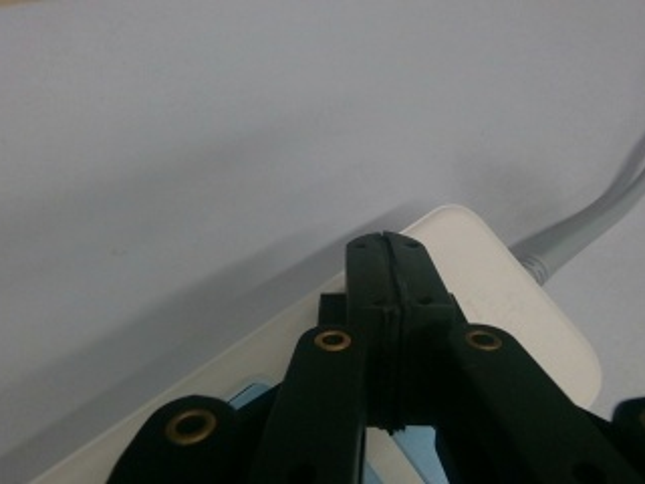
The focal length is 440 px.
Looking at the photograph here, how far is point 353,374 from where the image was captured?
2.51 inches

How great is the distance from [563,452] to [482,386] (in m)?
0.014

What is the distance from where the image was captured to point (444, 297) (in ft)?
0.266

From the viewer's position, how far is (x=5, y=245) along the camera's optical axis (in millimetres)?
125

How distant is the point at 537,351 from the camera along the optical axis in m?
0.120

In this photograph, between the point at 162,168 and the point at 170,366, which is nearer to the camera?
the point at 170,366

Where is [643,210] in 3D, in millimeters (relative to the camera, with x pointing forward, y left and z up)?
(203, -155, 15)

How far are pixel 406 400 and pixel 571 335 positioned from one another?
7.3 cm

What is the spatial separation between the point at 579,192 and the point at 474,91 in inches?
2.68

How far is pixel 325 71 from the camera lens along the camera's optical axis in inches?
7.35

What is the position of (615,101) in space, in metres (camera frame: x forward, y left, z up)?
(0.236, -0.164, 0.078)

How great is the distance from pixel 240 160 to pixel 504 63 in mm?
155

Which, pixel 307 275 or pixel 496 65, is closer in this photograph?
pixel 307 275

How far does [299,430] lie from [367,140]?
0.140m

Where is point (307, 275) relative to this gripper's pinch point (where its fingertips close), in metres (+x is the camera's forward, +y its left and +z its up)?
(0.032, 0.020, -0.004)

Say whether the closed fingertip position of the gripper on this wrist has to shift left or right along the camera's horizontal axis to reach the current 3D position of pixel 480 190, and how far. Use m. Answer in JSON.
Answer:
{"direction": "right", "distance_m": 0.051}

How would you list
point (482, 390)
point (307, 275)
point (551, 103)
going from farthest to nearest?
point (551, 103) > point (307, 275) > point (482, 390)

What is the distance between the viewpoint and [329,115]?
177 millimetres

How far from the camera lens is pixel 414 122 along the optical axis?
0.188 m

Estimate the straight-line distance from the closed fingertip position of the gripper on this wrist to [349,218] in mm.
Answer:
49

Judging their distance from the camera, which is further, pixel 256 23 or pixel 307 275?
pixel 256 23

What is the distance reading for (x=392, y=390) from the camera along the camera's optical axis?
81 mm

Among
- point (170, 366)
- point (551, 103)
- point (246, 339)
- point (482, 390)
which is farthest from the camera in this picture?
point (551, 103)

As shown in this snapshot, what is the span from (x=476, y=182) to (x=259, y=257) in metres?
0.099

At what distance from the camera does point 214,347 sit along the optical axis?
127 mm

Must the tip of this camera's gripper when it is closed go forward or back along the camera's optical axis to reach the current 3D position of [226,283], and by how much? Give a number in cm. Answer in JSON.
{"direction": "forward", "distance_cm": 2.4}

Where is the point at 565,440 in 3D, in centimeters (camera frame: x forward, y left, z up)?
(5.0, -2.8, -2.3)
